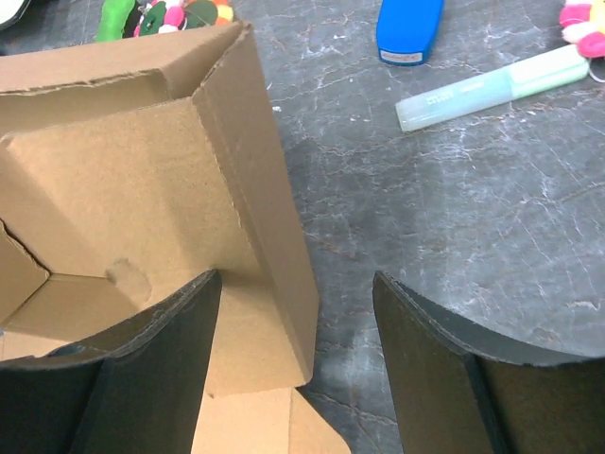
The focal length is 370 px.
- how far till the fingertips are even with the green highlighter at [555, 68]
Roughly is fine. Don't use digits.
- One hundred forty-one millimetres.
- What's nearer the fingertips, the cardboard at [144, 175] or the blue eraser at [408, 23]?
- The cardboard.
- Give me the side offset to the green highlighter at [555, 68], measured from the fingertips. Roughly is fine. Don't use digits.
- Right: one hundred sixty-one millimetres.
